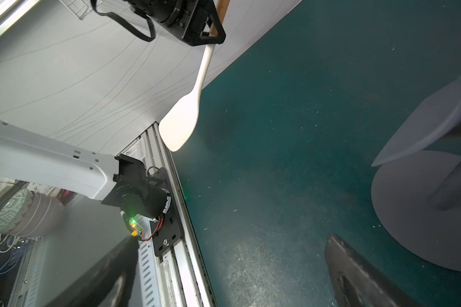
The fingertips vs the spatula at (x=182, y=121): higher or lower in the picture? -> lower
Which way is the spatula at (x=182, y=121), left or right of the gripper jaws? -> left
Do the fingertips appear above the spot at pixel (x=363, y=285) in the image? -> yes
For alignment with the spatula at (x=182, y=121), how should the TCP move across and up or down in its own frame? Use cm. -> 9.6 centimeters left, 5.7 centimeters down
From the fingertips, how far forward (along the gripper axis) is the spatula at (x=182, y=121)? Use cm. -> 29.5 centimeters
